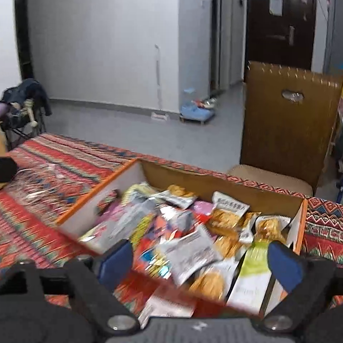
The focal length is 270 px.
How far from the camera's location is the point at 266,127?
1.039 metres

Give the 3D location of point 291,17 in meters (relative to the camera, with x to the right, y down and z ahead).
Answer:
(1.894, -2.586, 3.539)

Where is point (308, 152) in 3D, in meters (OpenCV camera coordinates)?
(0.548, -0.084, 0.976)

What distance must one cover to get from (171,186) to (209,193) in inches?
2.75

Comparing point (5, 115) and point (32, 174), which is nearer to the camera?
point (32, 174)

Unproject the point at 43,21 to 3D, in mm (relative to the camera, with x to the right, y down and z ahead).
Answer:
(-2022, -2291, 3290)

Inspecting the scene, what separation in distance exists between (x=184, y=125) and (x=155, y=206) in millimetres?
2427

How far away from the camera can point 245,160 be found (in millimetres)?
1141

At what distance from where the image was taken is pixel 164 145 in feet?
7.985

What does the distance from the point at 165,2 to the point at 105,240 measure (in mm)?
2686

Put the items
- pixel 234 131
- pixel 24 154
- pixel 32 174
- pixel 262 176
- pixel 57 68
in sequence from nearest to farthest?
pixel 32 174 → pixel 24 154 → pixel 262 176 → pixel 234 131 → pixel 57 68

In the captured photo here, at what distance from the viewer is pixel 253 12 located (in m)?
3.807

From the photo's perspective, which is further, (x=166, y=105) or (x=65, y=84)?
(x=65, y=84)

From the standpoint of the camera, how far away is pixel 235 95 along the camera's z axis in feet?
12.490

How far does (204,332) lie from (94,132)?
2899 mm

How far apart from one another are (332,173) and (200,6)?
2338mm

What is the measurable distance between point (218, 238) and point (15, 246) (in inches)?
14.39

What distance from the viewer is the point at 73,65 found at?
338.3cm

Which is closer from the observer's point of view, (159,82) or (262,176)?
(262,176)

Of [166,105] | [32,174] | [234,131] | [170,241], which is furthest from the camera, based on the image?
[166,105]

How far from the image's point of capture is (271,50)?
4.002 metres

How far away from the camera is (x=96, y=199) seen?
17.28 inches

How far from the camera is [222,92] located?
394.9 cm
